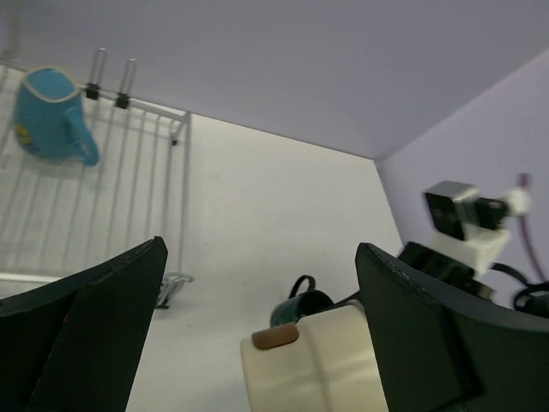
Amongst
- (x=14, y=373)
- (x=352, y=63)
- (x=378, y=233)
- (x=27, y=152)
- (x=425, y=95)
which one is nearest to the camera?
(x=14, y=373)

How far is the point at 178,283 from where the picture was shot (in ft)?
1.387

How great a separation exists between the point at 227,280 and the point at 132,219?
0.603ft

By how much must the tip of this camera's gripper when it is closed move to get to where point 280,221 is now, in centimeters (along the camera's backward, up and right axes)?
(-54.6, -0.9, 2.2)

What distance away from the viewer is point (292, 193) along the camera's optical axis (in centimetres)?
74.6

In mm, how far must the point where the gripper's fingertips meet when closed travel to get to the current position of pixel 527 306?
244

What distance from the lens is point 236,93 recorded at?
0.655 metres

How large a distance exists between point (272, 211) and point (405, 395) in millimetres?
602

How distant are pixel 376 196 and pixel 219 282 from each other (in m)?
0.545

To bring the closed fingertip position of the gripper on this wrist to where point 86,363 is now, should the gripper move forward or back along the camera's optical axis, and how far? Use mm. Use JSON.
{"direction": "back", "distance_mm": 60}

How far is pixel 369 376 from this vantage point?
19.1cm

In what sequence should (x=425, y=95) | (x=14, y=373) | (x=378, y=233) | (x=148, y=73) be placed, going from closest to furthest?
1. (x=14, y=373)
2. (x=148, y=73)
3. (x=425, y=95)
4. (x=378, y=233)

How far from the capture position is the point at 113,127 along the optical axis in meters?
0.577

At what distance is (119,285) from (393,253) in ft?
2.732

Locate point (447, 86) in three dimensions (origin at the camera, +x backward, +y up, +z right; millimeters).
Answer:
(-746, 273, 390)

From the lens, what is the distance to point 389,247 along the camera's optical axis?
0.856m

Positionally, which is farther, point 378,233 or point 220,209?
point 378,233

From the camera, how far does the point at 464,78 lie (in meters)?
0.732

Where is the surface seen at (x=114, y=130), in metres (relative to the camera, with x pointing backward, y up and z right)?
(-0.576, 0.133, -0.274)

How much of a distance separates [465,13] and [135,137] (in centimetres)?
61.3

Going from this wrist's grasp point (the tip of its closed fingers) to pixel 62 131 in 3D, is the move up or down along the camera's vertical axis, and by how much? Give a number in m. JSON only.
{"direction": "up", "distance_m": 0.112}

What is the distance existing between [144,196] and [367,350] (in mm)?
458

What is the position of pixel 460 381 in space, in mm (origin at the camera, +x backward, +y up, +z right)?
(-67, -35, 37)

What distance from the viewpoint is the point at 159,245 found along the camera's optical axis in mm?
145

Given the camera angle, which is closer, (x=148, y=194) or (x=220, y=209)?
(x=148, y=194)

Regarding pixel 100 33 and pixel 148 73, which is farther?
pixel 148 73

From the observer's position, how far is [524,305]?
0.266m
